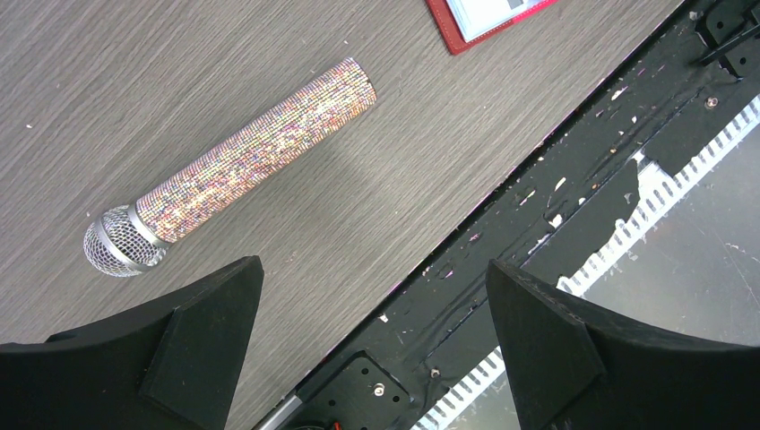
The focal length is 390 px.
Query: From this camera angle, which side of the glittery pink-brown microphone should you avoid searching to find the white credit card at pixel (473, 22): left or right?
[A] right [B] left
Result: [B] left
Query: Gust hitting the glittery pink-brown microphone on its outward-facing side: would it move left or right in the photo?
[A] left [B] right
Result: [B] right
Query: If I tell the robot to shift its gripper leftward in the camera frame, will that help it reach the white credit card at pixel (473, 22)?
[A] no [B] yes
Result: [A] no
